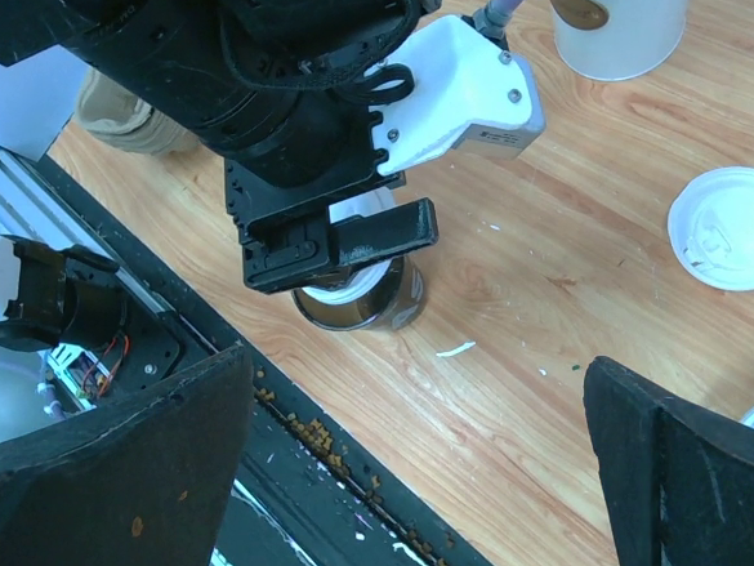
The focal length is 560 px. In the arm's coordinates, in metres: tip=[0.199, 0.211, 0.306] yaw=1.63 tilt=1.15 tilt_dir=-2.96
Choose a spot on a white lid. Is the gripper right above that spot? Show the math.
White lid: pixel (739, 214)
Where the gripper would land: (542, 409)
Gap right in the picture ≈ 0.151 m
Gap up in the picture ≈ 0.135 m
Picture right, in the arm's axes = (cos(yaw), sin(yaw)) = (cos(1.63), sin(1.63)) = (-0.059, 0.998)
Picture up, in the arm's axes = (-sin(yaw), cos(yaw)) = (-0.998, -0.059)
Move = gap right × picture right + gap up × picture up = 0.151 × (-0.059, 0.998) + 0.135 × (-0.998, -0.059) = (-0.144, 0.143) m
New position = tip + move = (0.199, 0.211) + (-0.144, 0.143) = (0.055, 0.354) m
Distance to move = √((-0.144)² + 0.143²) = 0.203 m
Lined up (within 0.02 m)? 0.203 ≥ 0.02, so no
